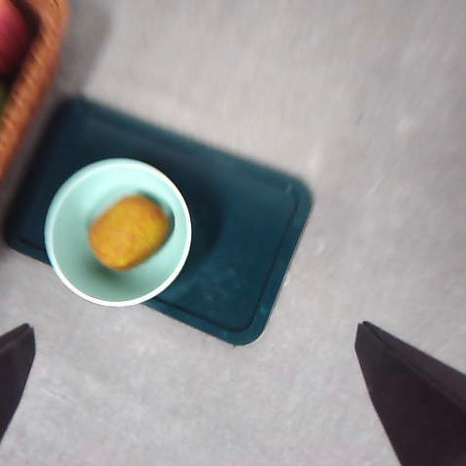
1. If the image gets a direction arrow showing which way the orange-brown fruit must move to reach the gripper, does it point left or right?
right
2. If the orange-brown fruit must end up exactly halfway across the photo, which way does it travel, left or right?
right
